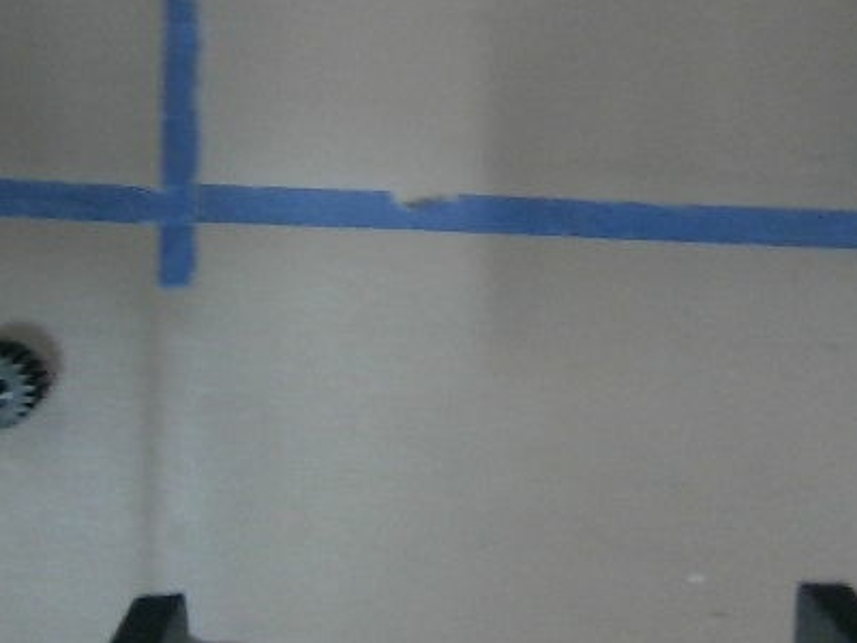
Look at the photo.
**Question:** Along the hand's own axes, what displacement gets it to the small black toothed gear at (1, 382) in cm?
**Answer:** left: 12.9; up: 0.7; forward: 12.6

